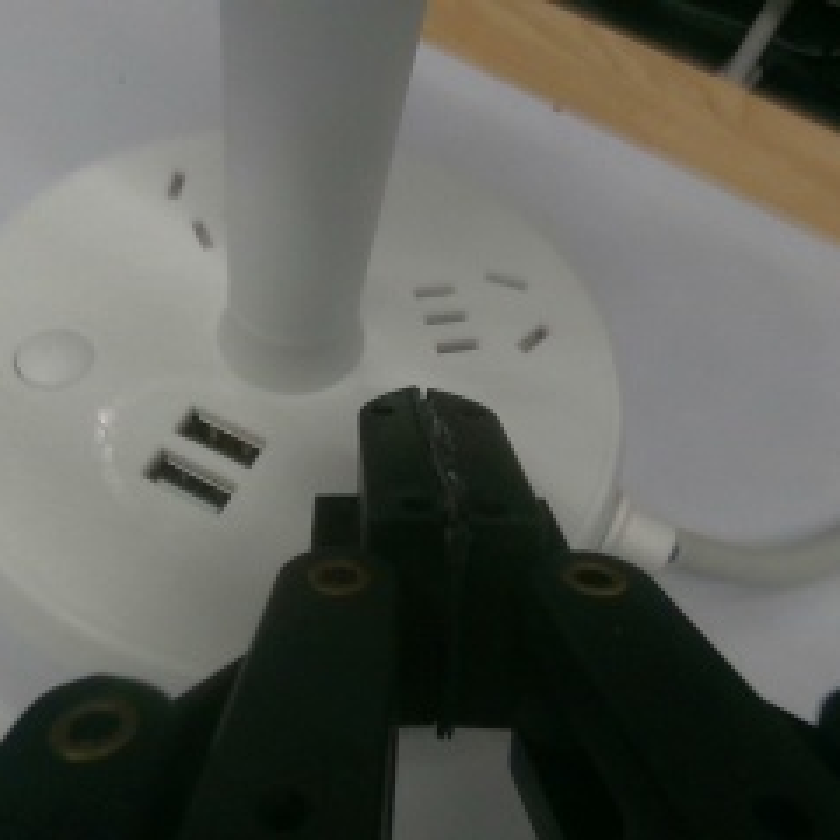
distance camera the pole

7.7 cm

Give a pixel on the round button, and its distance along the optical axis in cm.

x=50, y=358, 12.0 cm

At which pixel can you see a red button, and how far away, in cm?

This image doesn't seem to have a red button in it.

